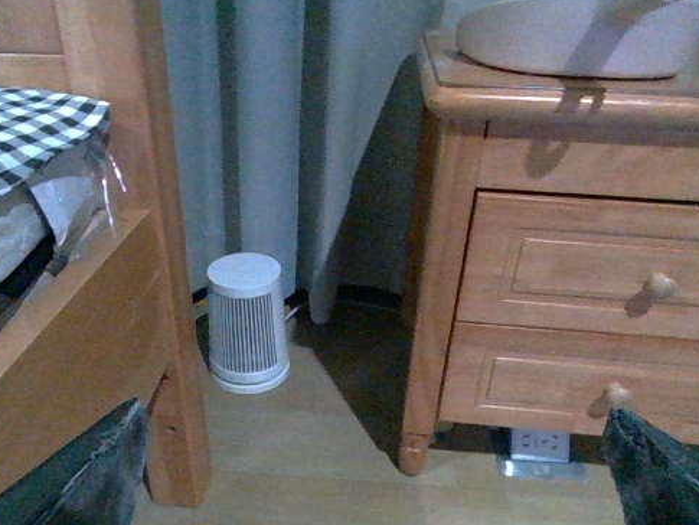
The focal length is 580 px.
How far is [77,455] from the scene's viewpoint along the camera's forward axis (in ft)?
0.26

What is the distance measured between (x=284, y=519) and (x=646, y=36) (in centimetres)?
62.8

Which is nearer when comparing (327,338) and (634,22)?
(634,22)

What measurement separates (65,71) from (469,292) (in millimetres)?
414

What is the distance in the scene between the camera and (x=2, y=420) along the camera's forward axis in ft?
0.94

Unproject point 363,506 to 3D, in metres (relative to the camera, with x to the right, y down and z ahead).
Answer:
(0.018, 0.308, 0.705)

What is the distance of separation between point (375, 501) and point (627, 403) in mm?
321

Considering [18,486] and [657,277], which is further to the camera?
[657,277]

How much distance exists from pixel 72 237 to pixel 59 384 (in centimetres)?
10.8

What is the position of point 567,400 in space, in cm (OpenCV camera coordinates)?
(24.6, 15.6, 65.0)

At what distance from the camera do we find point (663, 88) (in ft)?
1.67

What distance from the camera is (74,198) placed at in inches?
15.60

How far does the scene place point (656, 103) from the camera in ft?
1.61

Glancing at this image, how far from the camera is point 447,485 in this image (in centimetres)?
73.9

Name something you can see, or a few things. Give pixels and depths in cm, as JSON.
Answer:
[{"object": "small white ribbed cylinder", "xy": [248, 322], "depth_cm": 84.7}]

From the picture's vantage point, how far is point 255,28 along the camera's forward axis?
780mm

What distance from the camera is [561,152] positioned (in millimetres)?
523

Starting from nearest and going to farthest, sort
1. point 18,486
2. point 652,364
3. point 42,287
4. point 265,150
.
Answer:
point 18,486, point 42,287, point 652,364, point 265,150
